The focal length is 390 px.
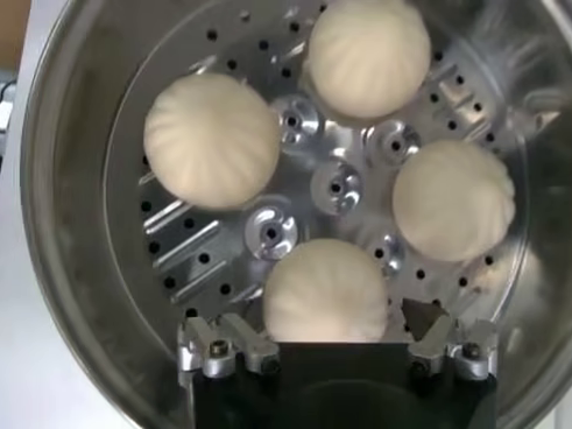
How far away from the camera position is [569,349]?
0.187 meters

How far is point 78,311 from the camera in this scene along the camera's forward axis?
163 mm

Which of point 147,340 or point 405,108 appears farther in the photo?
point 405,108

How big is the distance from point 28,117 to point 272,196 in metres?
0.126

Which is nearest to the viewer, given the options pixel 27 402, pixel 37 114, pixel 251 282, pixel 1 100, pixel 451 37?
pixel 37 114

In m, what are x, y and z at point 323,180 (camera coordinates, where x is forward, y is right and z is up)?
(0.246, 0.024, 0.022)

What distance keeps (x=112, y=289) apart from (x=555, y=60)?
27.2 cm

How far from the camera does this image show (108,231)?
0.216 metres

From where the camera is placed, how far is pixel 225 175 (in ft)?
0.672

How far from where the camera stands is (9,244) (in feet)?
1.222

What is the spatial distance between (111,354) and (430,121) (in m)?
0.231

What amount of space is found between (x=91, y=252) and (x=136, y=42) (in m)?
0.119

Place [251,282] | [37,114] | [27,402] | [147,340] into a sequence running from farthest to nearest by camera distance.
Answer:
[27,402] > [251,282] > [147,340] > [37,114]

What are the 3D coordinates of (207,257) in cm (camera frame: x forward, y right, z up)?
(23.5, -4.6, -2.5)

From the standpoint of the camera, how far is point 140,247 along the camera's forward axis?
0.740 ft

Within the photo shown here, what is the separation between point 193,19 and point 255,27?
3.8 cm

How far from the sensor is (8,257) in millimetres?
371

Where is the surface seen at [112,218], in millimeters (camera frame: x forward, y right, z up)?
(220, -95, -2)

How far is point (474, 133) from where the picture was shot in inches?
10.20

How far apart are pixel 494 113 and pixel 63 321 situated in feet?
0.905

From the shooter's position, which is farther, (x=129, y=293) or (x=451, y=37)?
(x=451, y=37)

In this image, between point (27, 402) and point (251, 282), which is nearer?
point (251, 282)

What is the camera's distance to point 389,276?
0.249 m
